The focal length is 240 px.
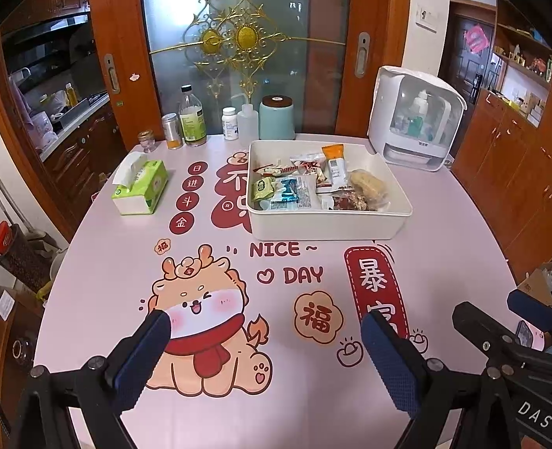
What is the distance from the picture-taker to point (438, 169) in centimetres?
66.3

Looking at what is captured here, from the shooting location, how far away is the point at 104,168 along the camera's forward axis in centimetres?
141.4

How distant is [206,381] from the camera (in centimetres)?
28.0

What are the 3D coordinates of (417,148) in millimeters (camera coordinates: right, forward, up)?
(417, 595, 232)

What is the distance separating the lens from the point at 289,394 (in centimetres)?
27.4

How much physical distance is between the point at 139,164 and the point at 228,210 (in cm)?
24.7

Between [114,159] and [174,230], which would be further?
[114,159]

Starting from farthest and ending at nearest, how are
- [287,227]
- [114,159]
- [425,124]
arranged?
[114,159] > [425,124] > [287,227]

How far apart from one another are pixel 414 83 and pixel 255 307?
0.689 meters

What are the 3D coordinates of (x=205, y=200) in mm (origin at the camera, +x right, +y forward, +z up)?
(-161, 532, 57)

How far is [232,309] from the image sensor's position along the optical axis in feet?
1.184

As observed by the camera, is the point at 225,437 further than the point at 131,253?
No

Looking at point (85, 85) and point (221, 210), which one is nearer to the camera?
point (221, 210)

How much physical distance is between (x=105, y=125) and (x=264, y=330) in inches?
73.68

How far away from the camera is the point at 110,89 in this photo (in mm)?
596

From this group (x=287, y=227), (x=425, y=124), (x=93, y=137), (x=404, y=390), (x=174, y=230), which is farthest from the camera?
(x=93, y=137)

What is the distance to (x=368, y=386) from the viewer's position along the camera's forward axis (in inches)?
10.98

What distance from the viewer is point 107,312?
0.334 meters

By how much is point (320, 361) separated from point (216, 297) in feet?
0.640

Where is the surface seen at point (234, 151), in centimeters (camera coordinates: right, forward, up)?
(-11.9, 67.6, 21.4)

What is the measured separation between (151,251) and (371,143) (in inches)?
27.54

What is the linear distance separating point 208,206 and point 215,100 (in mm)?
426

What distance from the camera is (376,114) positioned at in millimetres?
638
